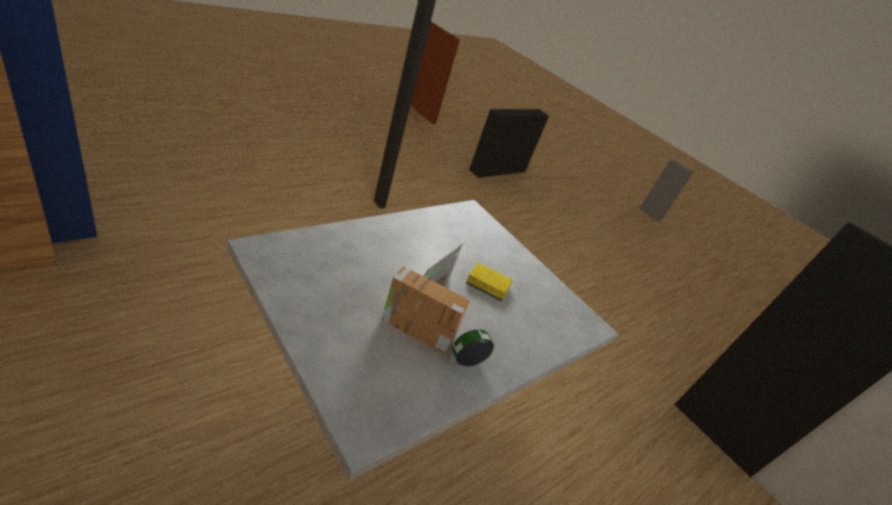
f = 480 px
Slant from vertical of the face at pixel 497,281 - 89 deg
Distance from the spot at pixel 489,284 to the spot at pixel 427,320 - 26.1 centimetres
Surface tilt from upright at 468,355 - 0 deg
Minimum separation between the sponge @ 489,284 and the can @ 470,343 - 19.4 centimetres
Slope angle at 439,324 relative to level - 90 deg
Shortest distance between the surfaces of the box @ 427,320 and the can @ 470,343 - 0.8 centimetres
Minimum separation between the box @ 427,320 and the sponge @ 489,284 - 19.9 centimetres
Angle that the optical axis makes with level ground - 36 deg
